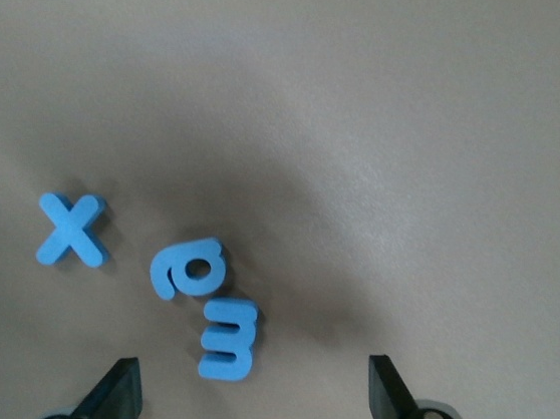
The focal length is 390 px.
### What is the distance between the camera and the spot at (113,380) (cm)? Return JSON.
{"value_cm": 12.8}

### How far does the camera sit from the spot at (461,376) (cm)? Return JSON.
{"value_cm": 18.1}

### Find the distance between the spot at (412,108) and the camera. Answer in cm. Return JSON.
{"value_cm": 17.1}

